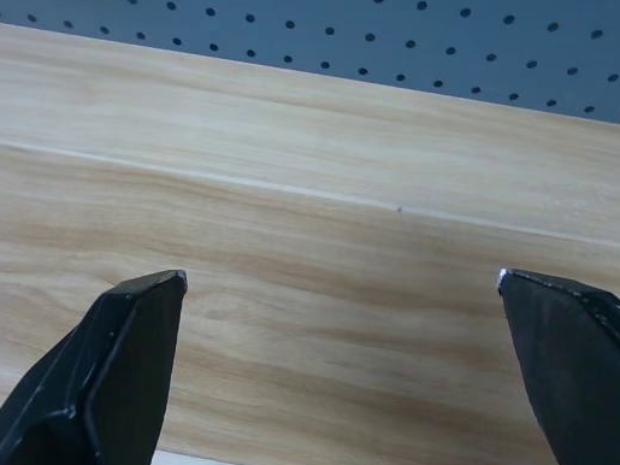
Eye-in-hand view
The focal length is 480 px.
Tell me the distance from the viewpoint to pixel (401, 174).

It's about 0.262 metres away.

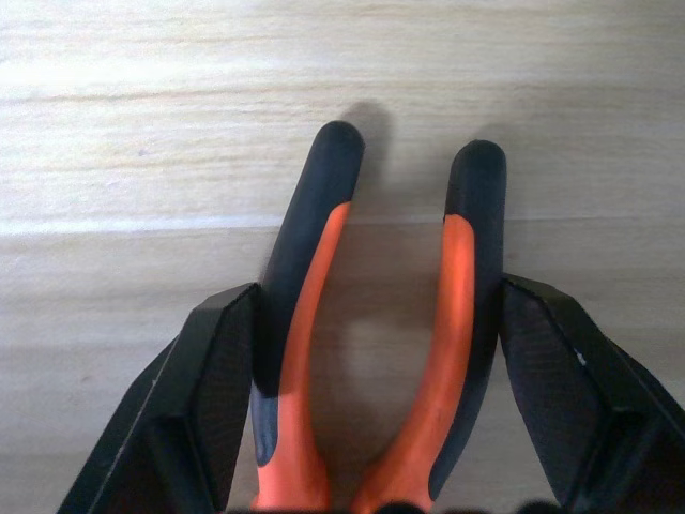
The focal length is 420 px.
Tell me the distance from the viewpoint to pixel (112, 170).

It's about 0.112 metres away.

